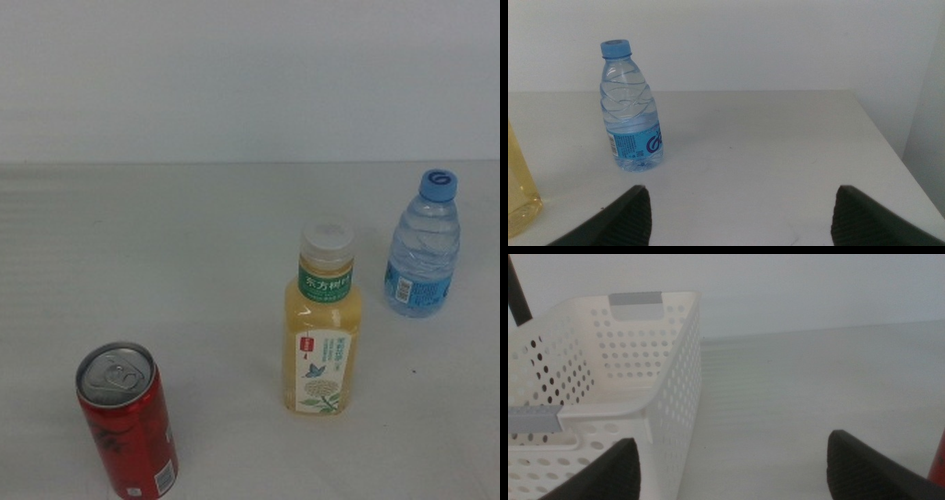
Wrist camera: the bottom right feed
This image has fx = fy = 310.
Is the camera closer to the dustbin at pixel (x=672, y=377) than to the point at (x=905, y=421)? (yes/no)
Yes

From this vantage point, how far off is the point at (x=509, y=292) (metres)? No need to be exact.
About 0.41 m

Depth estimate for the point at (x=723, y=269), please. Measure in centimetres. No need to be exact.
About 58 cm

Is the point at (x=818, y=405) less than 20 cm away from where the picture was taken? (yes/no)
No

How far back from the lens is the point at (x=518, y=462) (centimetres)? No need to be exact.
About 22 cm

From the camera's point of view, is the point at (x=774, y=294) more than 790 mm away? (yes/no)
No

